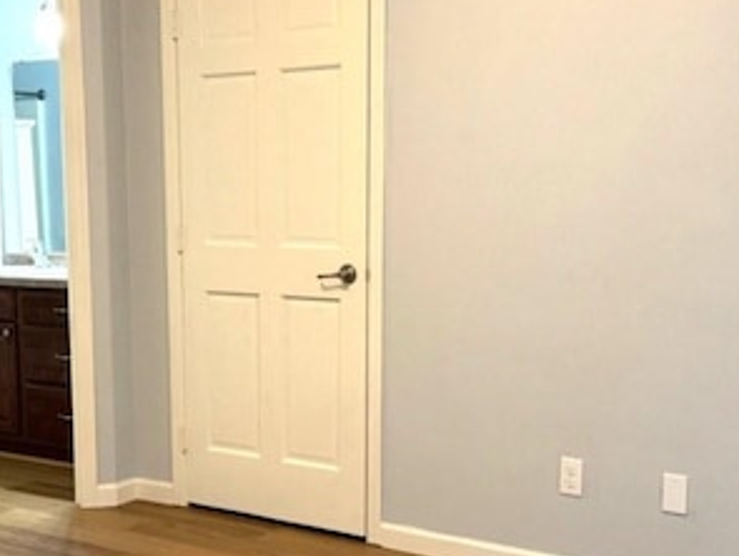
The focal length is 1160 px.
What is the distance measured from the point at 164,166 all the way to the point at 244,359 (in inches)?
31.6

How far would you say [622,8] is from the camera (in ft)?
11.4

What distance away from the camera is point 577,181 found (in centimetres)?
356

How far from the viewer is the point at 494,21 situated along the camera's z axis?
144 inches

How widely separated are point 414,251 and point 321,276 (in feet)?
1.25

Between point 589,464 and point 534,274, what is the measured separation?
1.99 feet

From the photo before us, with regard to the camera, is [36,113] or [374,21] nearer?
[374,21]

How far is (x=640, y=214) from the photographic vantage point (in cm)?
347

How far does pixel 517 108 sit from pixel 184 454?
6.12 feet

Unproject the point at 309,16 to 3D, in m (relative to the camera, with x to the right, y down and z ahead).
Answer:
(-0.21, -0.89, 4.03)

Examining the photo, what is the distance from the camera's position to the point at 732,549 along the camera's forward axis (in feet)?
11.0

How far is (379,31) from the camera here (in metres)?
3.88

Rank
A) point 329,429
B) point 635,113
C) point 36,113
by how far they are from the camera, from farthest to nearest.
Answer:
point 36,113
point 329,429
point 635,113

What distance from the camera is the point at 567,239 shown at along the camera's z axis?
3587 millimetres

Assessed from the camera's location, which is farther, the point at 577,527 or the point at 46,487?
the point at 46,487

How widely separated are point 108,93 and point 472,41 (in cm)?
149

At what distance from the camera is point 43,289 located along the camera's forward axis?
504cm

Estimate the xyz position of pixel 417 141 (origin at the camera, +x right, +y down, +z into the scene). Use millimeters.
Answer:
(150, -440, 3842)

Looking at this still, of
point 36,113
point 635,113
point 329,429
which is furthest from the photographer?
point 36,113

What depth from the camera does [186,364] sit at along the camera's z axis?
4445 millimetres

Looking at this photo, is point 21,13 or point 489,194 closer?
point 489,194

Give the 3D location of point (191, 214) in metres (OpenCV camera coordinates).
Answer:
(-0.67, -0.24, 4.38)

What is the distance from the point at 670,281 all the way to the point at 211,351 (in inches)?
69.3
